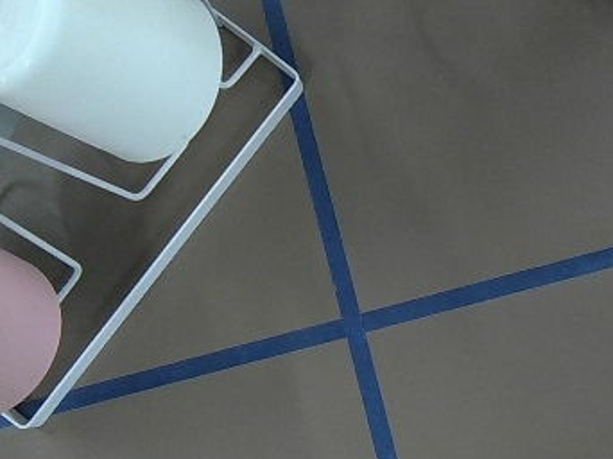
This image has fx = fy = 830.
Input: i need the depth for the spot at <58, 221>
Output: The spot at <58, 221> sits about 17.8 inches away.
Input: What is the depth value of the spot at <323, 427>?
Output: About 16.2 inches.
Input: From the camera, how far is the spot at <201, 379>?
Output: Looks like 16.8 inches.
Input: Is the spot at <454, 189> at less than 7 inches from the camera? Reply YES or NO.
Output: NO.
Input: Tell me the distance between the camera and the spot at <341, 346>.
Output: I'd estimate 16.4 inches.
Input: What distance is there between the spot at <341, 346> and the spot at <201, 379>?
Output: Roughly 2.9 inches in a straight line.
